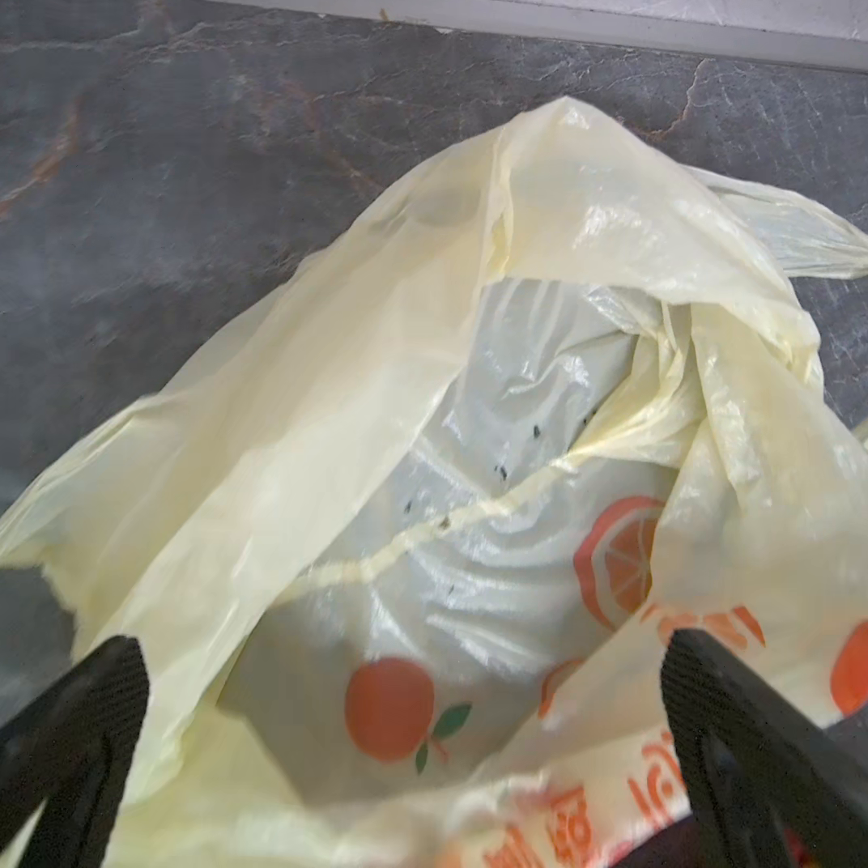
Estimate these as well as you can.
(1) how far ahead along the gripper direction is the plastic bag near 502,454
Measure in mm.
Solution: 157
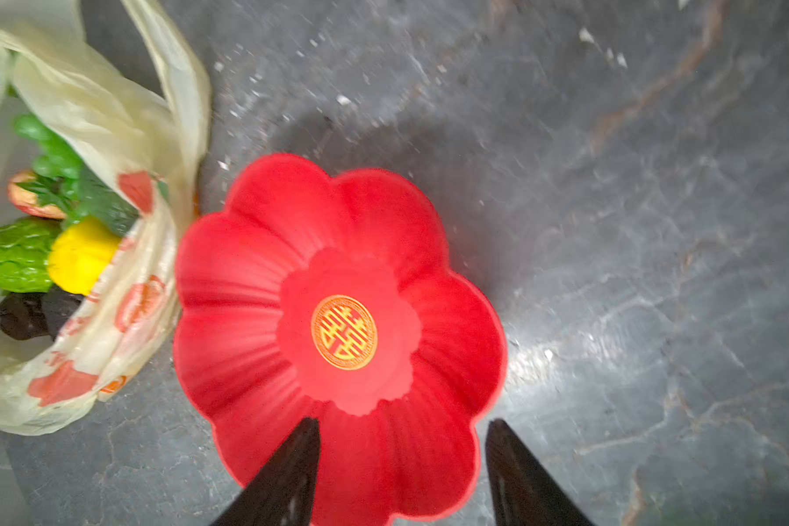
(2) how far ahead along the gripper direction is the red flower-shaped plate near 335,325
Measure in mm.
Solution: 142
